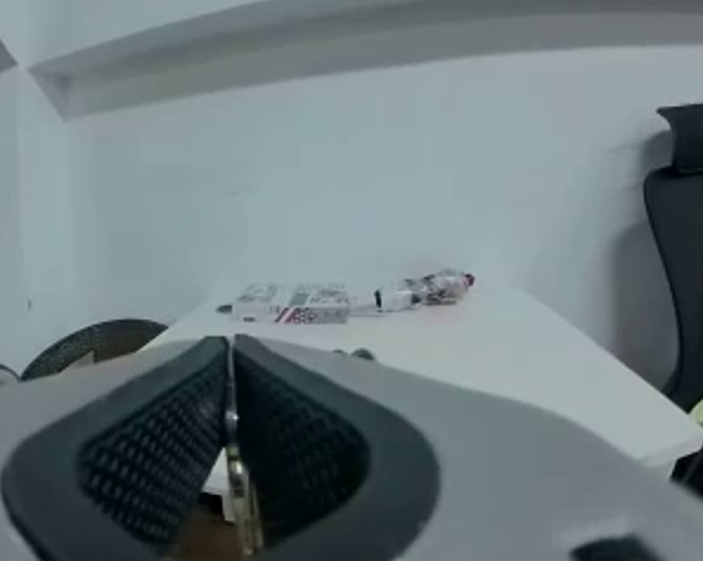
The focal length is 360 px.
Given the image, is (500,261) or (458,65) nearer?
(458,65)

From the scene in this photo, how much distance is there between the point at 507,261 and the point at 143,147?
103.4cm

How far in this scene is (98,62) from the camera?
728mm

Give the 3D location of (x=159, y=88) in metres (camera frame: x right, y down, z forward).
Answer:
(-0.525, -0.530, 0.803)

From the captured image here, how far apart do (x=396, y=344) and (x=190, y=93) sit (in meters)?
0.807

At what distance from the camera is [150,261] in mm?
937

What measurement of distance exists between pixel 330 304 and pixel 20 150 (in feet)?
3.154

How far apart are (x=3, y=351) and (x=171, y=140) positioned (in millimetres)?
895

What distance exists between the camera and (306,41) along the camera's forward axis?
2.573 feet

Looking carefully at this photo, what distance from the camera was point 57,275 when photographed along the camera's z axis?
2.868 ft

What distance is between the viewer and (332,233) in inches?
36.09

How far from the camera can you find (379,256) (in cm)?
93.2

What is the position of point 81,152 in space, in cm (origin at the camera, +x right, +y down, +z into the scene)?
(-82.9, -36.2, 84.6)

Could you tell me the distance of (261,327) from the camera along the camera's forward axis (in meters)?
0.778

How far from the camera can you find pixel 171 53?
0.775 metres

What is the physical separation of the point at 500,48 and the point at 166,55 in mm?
920

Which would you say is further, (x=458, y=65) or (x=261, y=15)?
(x=458, y=65)

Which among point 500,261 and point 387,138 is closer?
point 387,138

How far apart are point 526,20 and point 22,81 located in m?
1.454

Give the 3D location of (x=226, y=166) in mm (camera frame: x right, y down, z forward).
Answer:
(-322, -292, 868)

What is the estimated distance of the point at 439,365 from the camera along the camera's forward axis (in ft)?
2.049
